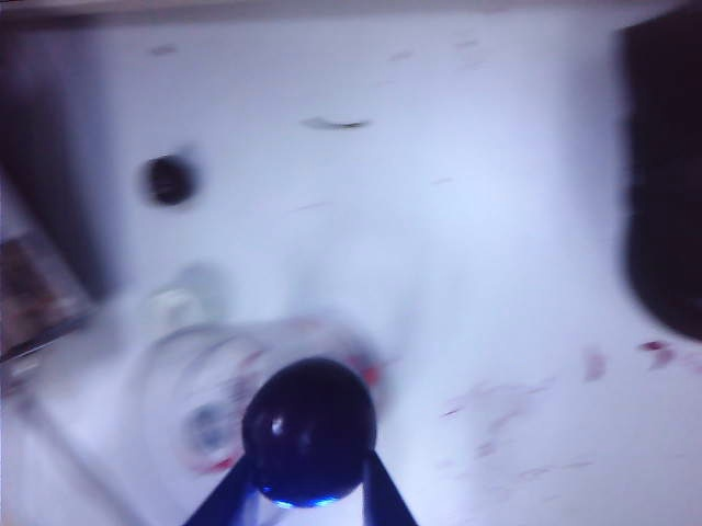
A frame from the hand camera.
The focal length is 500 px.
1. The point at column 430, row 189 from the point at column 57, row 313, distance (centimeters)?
24 centimeters
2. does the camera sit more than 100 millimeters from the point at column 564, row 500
yes
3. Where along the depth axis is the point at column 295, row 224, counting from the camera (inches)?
11 inches
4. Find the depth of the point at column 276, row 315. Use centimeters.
28 centimeters
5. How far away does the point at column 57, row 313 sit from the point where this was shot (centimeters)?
31 centimeters
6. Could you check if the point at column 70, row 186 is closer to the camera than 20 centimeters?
no
